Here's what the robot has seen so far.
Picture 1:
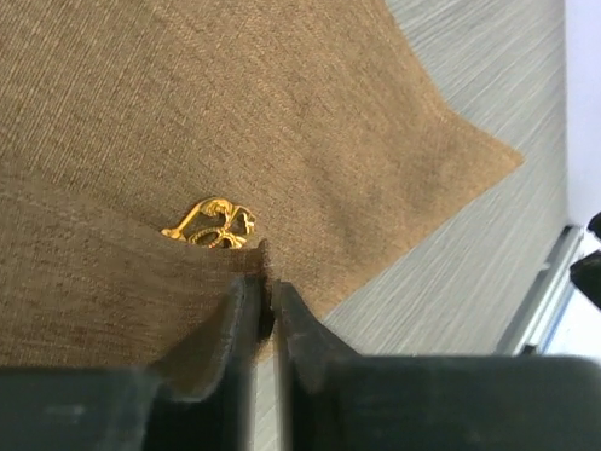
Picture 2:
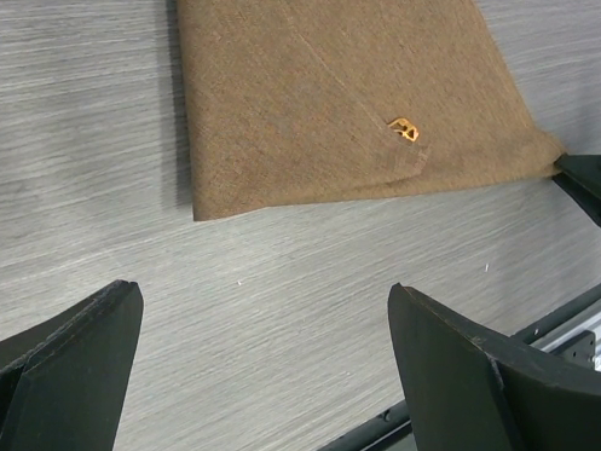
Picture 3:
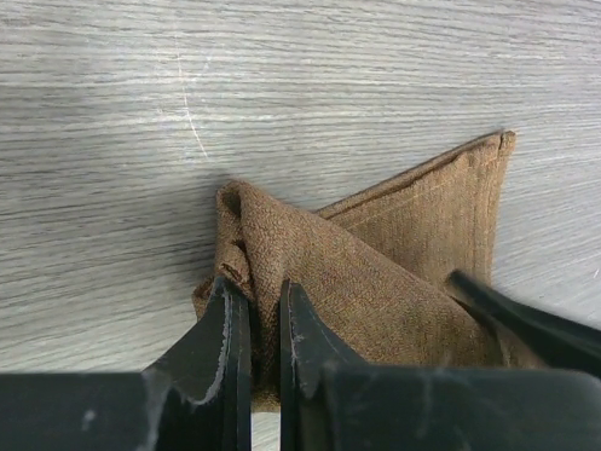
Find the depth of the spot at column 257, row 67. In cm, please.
14.8 centimetres

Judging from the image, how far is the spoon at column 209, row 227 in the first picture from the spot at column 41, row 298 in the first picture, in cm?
5.9 centimetres

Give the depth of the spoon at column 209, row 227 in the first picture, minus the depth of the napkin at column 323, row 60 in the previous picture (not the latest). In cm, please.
-19.0 centimetres

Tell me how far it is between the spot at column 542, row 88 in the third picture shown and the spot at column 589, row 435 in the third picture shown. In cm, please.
25.3 centimetres

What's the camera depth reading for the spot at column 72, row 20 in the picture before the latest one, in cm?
26.0 centimetres

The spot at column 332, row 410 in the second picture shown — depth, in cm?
41.7 centimetres

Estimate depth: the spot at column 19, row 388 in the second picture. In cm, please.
7.3 centimetres

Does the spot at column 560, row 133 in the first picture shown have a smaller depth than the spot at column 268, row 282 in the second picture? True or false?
False

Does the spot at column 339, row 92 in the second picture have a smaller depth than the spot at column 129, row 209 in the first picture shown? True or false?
False

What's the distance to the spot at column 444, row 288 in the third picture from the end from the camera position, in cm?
32.5 centimetres

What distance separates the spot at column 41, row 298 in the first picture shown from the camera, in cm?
12.1 centimetres

